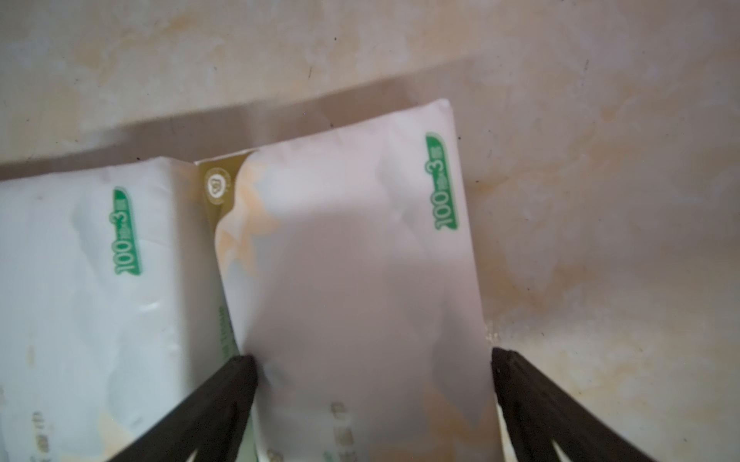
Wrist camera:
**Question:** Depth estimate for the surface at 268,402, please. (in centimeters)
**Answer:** 9.3 cm

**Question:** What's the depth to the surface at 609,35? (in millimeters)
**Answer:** 123 mm

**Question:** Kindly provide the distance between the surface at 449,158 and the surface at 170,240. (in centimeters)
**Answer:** 9.8 cm

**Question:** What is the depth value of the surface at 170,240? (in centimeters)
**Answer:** 9.0 cm

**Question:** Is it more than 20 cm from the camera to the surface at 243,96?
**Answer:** no

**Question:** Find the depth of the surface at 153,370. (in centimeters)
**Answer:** 9.0 cm

